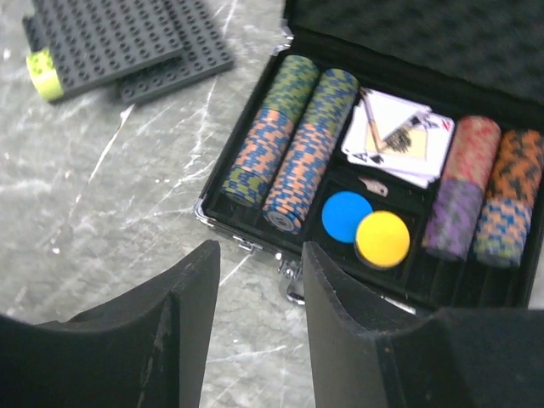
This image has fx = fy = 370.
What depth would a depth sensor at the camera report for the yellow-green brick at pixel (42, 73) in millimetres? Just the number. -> 396
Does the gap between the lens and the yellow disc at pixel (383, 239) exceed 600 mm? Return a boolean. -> False
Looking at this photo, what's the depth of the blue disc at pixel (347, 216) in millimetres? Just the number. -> 357
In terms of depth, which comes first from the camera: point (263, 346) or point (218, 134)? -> point (263, 346)
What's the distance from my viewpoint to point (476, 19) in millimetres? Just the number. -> 320
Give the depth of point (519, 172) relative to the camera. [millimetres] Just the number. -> 328
